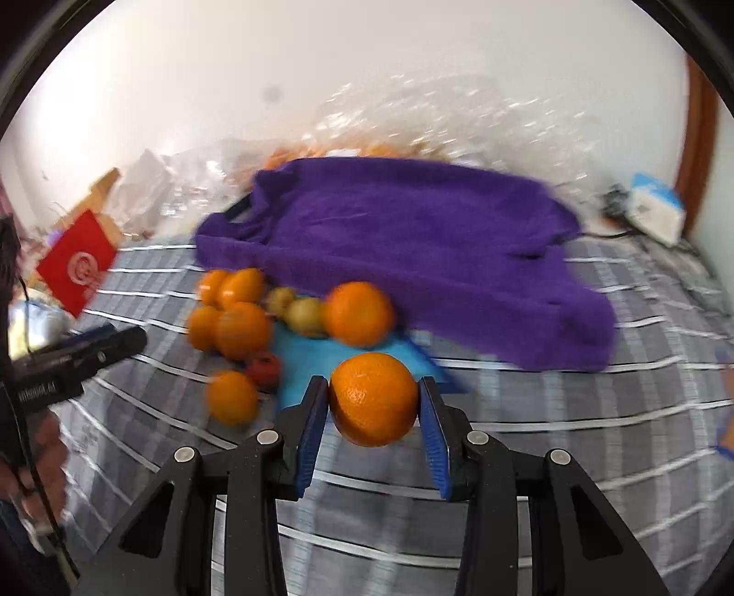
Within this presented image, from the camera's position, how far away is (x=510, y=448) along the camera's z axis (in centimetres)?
12.4

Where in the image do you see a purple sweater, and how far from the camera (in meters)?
(413,247), 0.238 meters

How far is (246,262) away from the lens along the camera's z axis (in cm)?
22.1

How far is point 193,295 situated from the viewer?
0.234 m

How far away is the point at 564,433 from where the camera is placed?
123 mm

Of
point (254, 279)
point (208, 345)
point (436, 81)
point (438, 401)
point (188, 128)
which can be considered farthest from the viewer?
point (188, 128)

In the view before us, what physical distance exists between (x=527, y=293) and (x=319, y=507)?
18.9cm

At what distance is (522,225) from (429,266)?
0.377 feet

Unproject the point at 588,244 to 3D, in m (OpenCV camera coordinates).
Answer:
(0.221, -0.070, 0.223)

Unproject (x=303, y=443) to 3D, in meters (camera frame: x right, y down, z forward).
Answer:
(-0.020, 0.038, 0.075)

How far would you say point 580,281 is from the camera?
197mm

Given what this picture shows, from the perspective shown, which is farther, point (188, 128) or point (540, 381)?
point (188, 128)

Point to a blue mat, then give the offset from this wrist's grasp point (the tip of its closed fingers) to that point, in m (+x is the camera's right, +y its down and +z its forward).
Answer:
[317,362], offset (-0.037, -0.005, 0.046)

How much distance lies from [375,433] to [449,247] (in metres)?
0.179

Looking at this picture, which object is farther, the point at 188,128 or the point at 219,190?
the point at 188,128

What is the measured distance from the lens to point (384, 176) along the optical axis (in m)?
0.323

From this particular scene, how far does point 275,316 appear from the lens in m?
0.194

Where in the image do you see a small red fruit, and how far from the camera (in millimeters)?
(264, 367), 156 millimeters

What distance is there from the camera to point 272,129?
442 mm

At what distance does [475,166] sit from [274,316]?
288mm
